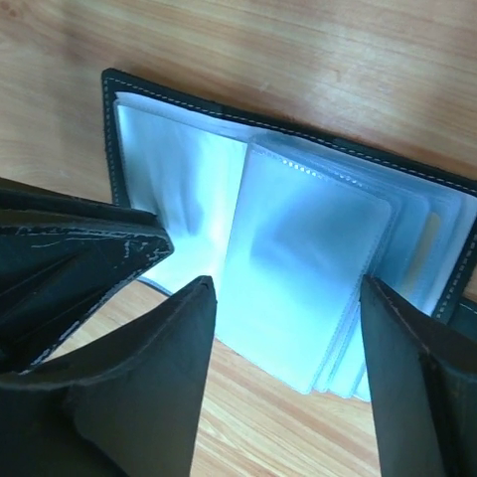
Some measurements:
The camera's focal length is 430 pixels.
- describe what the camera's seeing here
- A dark gripper is over an open, dark-edged wallet or card holder with clear plastic sleeves on a wooden surface, with another worn black item at the left.
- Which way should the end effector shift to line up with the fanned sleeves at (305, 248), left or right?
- Relative to the gripper, the fanned sleeves at (305, 248) is on the right.
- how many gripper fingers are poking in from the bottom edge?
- Two fingers
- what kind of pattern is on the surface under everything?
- It has a light brown wood grain with streaky lines.
